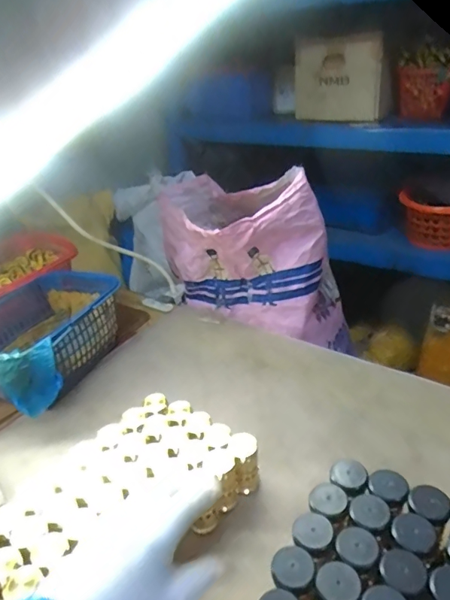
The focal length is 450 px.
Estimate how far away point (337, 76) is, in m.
1.053
